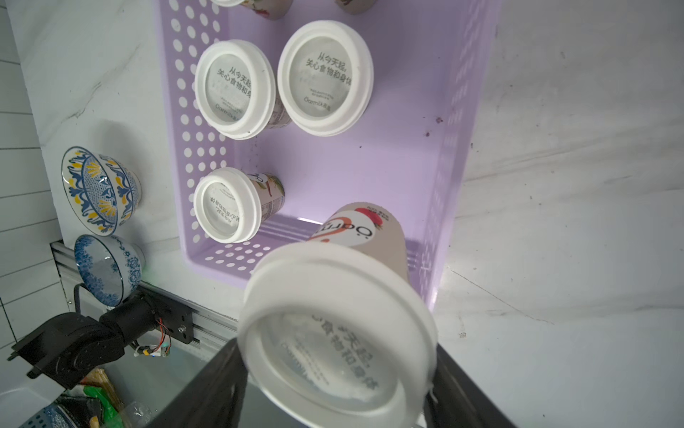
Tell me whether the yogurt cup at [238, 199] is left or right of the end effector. Should be left.
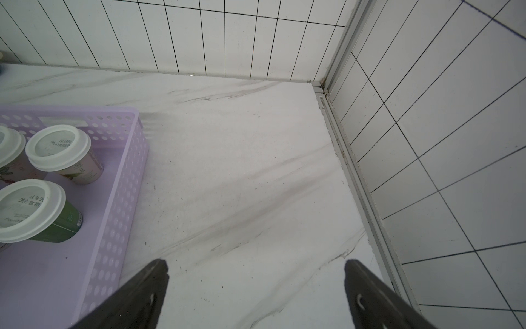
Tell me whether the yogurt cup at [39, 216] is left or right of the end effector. Should be left.
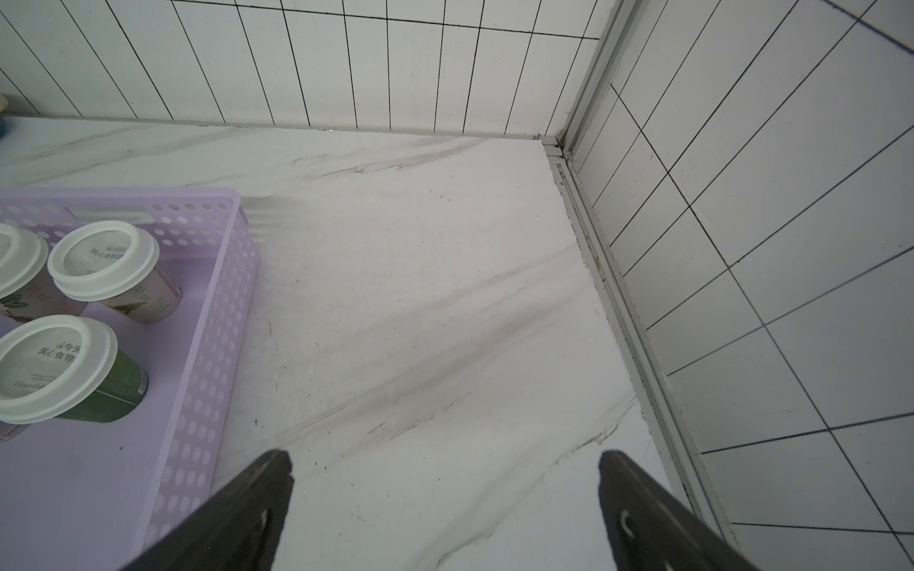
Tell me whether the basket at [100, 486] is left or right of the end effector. Should be left.
